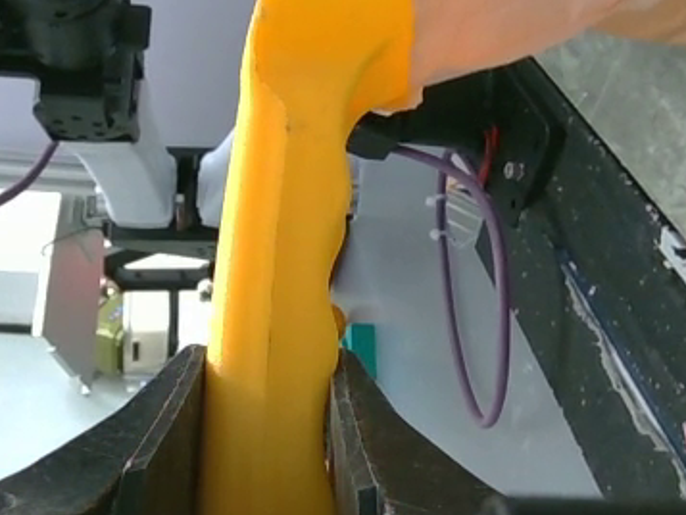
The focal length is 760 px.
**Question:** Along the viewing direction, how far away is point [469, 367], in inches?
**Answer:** Point [469, 367] sits about 20.5 inches away.

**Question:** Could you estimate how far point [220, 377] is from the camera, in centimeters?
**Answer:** Point [220, 377] sits about 11.9 centimeters away.

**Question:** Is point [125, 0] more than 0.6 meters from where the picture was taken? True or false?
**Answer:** False

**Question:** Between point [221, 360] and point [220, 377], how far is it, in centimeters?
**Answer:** It's about 0.3 centimeters.

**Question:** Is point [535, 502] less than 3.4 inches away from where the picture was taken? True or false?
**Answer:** True

